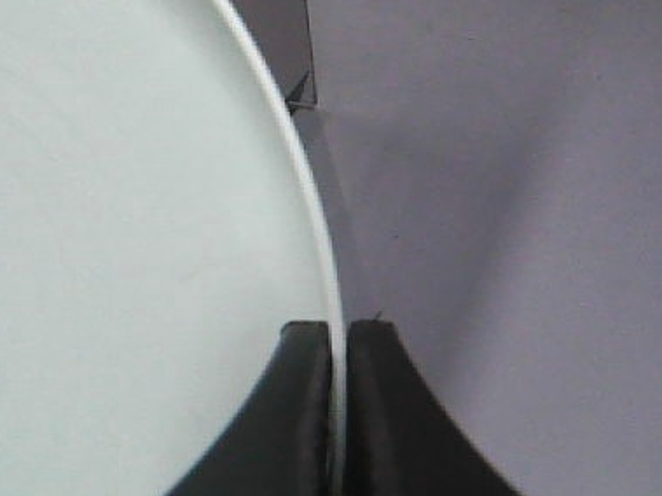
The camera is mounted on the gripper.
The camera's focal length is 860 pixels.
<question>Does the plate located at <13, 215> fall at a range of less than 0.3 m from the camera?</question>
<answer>Yes</answer>
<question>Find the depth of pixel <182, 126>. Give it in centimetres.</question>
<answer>Around 13.9 cm</answer>
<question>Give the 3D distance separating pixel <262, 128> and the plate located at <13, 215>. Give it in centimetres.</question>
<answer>Around 5.0 cm</answer>
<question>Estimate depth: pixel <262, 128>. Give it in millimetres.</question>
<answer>Around 132 mm</answer>
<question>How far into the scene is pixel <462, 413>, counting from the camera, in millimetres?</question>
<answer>Around 1301 mm</answer>
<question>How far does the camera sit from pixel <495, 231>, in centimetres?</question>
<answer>Around 156.8 cm</answer>
